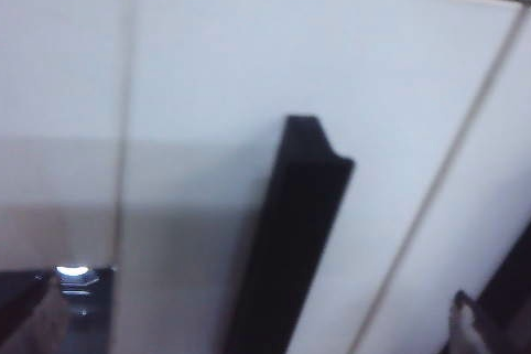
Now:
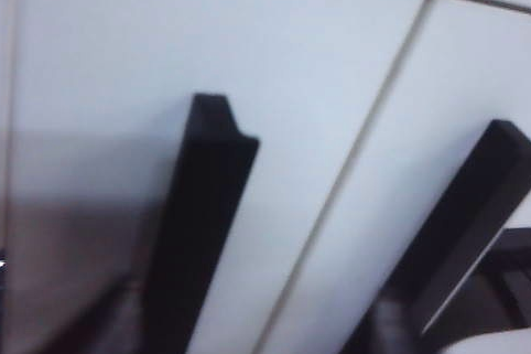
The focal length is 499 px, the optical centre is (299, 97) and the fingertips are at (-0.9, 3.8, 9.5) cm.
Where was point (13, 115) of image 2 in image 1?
[126, 127]
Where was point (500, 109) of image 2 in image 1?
out of view
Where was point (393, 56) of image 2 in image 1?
[485, 72]
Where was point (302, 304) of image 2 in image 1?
[392, 315]
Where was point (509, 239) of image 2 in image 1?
out of view
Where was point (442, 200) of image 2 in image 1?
out of view
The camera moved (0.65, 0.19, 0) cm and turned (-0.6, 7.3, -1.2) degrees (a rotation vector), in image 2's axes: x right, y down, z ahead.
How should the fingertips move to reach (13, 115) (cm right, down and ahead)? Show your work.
In image 1: (126, 127)
Lens distortion: small
Corrected for the turn = (126, 127) rotated by (0.6, -7.3, 1.2) degrees = (51, 119)
Disparity in x = 51 - 13 = 38 px
Pixels from centre = 51 - 299 = -248 px
Depth = (focal length · move right - pixels from centre · move ahead) / disparity = (499 · 0.65 - (-248) · 0) / 38 = (324.35 - 0) / 38 = 324.35 / 38 = 8.5 cm
Right of the camera = (x - centre x) · depth / focal length = (13 - 299) · 8.5 / 499 = -4.9 cm
Down from the camera = (y - centre y) · depth / focal length = (115 - 97) · 8.5 / 499 = 0.3 cm
From the fingertips = (right, down, depth) - fingertips = (-4.9, 0.3, 8.5) - (-0.9, 3.8, 9.5) = (-4.0, -3.5, -1.0) cm
Between the fingers? no
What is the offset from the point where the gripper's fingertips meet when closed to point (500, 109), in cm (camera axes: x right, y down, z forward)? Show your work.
In image 1: out of view, so can't triangulate
Estimated depth ≈ 11.9 cm
Right of the camera = (x - centre x) · depth / focal length = (500 - 299) · 11.9 / 499 = 4.8 cm
Down from the camera = (y - centre y) · depth / focal length = (109 - 97) · 11.9 / 499 = 0.3 cm
From the fingertips = (right, down, depth) - fingertips = (4.8, 0.3, 11.9) - (-0.9, 3.8, 9.5) = (5.7, -3.5, 2.4) cm
Between the fingers? no
